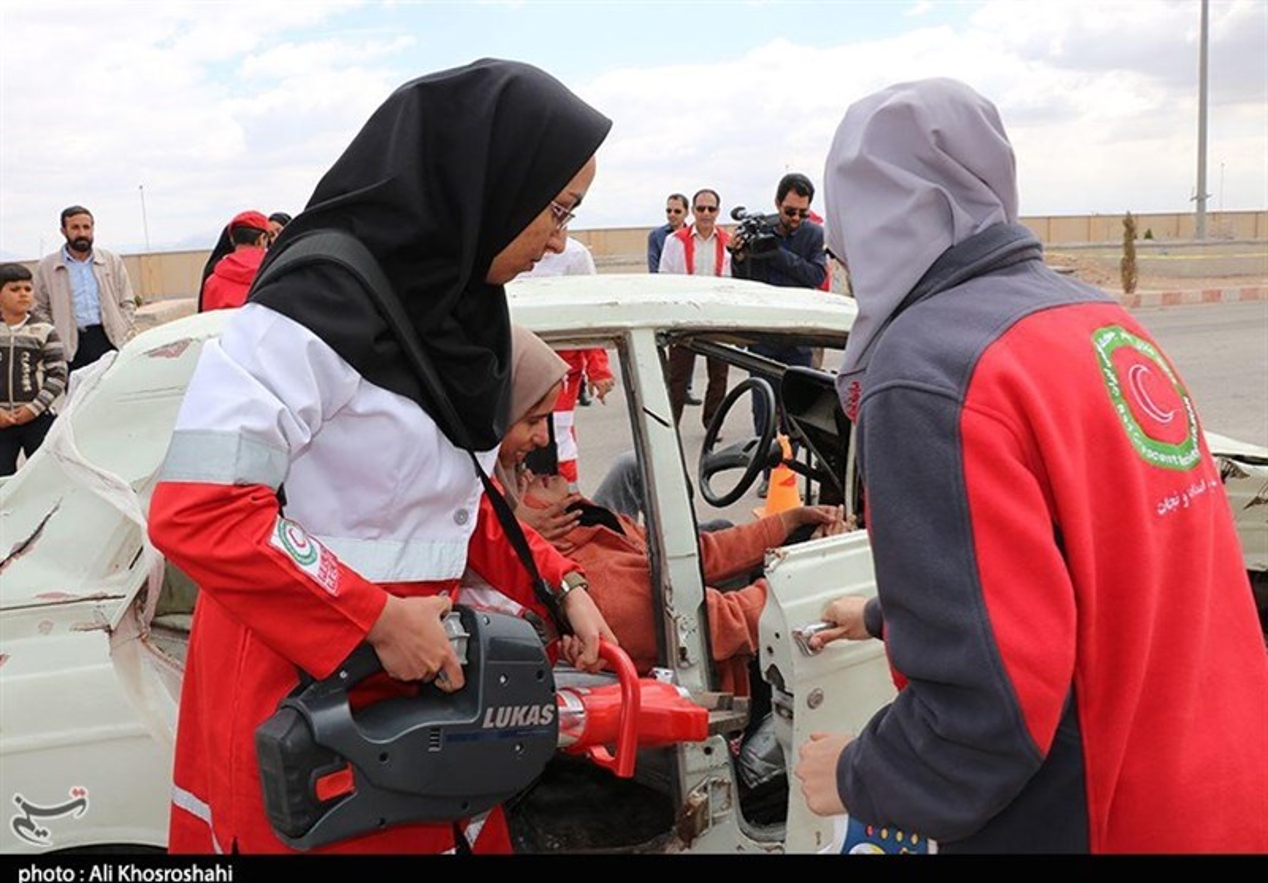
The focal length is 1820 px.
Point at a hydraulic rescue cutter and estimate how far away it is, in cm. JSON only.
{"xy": [460, 734], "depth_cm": 260.6}
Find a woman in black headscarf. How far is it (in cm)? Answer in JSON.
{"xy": [366, 435], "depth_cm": 259.4}
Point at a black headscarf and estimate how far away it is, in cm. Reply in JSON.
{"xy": [438, 227], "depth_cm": 259.3}
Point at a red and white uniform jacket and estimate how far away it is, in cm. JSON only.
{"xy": [306, 555], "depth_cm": 245.6}
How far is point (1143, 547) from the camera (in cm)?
214.6
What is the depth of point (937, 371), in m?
2.143
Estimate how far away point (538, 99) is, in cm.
264.0
